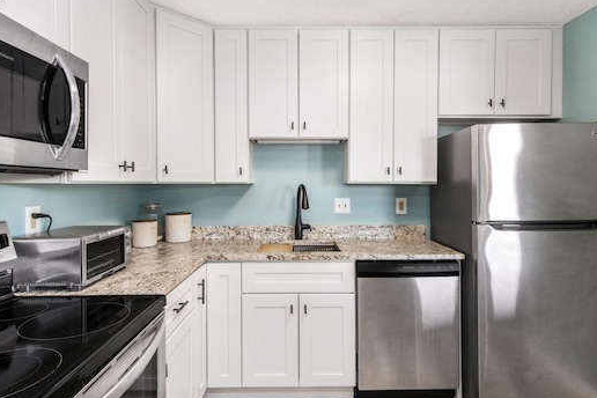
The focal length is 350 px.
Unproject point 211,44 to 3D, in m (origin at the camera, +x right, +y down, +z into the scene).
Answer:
(-0.58, -1.02, 2.30)

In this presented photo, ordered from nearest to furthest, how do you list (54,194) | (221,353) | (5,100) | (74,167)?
(5,100) < (74,167) < (54,194) < (221,353)

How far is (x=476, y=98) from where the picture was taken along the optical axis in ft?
7.53

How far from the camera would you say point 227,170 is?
92.3 inches

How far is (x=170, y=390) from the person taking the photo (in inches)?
57.7

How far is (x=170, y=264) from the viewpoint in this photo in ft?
5.87

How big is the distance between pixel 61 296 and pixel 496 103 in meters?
2.59

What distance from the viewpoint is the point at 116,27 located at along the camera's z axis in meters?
1.67

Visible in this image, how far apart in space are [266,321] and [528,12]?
2.46 m

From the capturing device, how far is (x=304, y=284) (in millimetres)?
2066

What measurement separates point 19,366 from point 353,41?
2292 millimetres

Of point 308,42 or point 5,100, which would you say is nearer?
point 5,100

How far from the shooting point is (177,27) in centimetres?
219

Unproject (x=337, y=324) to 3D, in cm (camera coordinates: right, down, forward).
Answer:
(23, 74, 206)

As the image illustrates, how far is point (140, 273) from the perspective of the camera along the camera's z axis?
1576mm

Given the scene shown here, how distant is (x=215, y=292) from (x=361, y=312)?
86 centimetres

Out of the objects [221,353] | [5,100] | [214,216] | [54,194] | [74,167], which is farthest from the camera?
[214,216]

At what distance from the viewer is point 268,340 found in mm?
2067

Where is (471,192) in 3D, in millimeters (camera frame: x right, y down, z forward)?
(971, -36, 1938)

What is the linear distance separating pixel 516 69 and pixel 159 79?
2.31 meters

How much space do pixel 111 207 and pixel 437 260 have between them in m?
2.02

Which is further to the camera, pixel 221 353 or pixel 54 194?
pixel 221 353

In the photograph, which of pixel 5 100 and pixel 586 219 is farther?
pixel 586 219
